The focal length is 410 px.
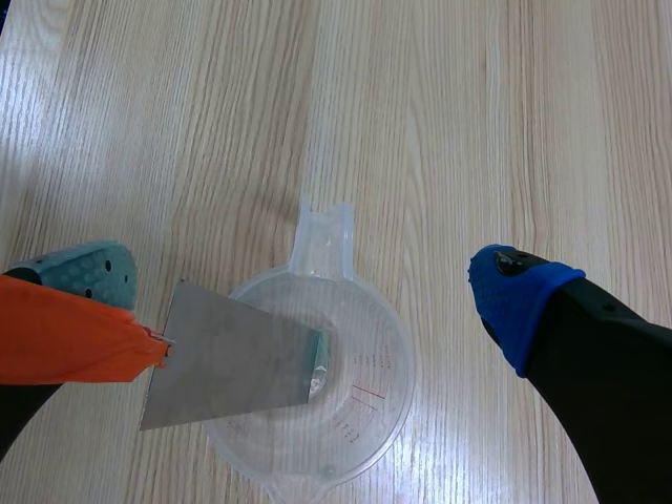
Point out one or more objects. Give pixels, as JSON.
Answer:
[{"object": "grey metal sheet", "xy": [232, 358]}]

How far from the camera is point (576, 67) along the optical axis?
35.6cm

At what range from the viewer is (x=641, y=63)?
1.217 ft

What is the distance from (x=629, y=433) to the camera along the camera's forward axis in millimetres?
68

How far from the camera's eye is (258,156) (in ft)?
0.94

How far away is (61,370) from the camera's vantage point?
7.6cm

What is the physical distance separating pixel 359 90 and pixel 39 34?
0.22m

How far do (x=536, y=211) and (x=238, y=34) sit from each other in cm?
26.3

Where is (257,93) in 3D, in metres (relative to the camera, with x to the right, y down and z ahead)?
(-0.061, -0.112, 0.295)

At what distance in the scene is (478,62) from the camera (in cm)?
33.8

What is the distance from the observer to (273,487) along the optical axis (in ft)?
0.54

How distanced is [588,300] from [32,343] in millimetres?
103

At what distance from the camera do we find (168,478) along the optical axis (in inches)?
9.24

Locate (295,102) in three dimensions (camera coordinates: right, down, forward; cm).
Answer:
(-3.4, -10.8, 29.9)

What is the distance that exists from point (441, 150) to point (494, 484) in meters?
0.24

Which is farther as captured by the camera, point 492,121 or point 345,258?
point 492,121

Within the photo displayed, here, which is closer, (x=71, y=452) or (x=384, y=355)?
(x=384, y=355)

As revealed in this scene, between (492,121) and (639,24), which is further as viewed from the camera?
(639,24)
